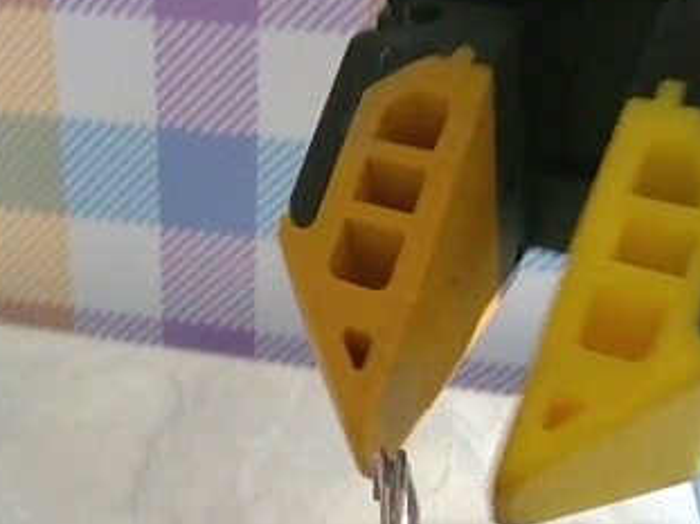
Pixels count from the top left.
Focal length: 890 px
What depth does the camera see the point at (473, 394) at in inches? No need to be exact. Reply in plain English.
=> Somewhere near 26 inches.
Compare the point at (392, 181) with the point at (190, 97): which one is closer to the camera? Reply in plain English.
=> The closer one is the point at (392, 181).
Compute the norm of the vector from the point at (584, 192) to the point at (12, 7). Give it in inches. No need to be exact. Reply in plain English.
=> The distance is about 27 inches.
What is the distance between the camera and the point at (584, 192) in inches? No need to be exact. Reply in plain English.
=> About 7 inches from the camera.
Estimate the distance from the camera to the point at (239, 315). Give it in inches. No need to be exact. Reply in plain English.
=> 31 inches from the camera.
The point at (401, 363) closer than 7.8 inches to the lens?
=> Yes.
